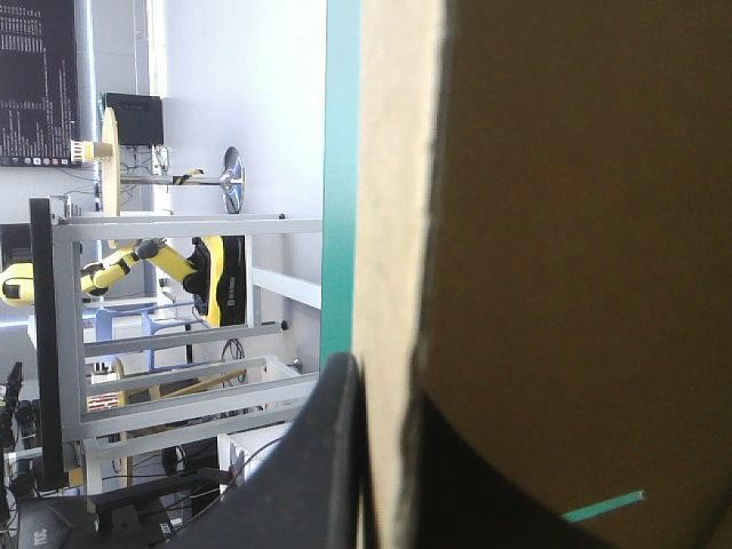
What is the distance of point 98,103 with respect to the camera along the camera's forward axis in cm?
441.0

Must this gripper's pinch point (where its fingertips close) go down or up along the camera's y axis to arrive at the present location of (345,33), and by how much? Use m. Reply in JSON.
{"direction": "up", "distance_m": 0.234}

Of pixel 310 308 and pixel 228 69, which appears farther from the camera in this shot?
pixel 228 69

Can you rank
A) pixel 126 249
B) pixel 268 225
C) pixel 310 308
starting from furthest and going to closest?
pixel 126 249 → pixel 310 308 → pixel 268 225

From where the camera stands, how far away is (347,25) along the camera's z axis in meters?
0.54

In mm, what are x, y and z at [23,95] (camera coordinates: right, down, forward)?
(-2505, -1120, 4239)

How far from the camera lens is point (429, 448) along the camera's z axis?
8.0cm

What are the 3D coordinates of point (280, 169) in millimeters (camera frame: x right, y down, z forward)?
(-381, -361, 2666)

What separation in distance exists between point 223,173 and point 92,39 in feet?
6.68

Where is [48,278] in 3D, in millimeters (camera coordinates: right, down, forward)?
(-756, 78, 1381)

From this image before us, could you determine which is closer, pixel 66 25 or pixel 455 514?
pixel 455 514

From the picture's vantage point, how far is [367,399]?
103mm

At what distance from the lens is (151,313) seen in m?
3.79

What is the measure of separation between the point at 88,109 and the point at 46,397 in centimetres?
366.7

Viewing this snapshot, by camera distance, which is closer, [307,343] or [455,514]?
[455,514]

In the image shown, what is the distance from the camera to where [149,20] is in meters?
4.64

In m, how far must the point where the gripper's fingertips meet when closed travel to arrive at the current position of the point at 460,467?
0.05

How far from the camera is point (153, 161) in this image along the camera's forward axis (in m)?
4.49

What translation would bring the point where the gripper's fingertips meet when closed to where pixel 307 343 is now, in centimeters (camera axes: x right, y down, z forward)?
(-24.5, 40.6, 241.3)

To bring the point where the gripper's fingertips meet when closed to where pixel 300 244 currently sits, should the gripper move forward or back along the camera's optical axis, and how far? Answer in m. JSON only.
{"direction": "forward", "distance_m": 2.405}

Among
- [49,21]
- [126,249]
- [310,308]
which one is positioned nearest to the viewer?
[310,308]

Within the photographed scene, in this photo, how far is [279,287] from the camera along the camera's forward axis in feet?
8.66

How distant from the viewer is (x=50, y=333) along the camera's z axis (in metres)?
1.38

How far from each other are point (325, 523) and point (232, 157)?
328.7cm

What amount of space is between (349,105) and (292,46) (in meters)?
2.13

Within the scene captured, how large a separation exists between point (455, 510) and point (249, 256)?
2798mm

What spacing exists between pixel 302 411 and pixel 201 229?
1908mm
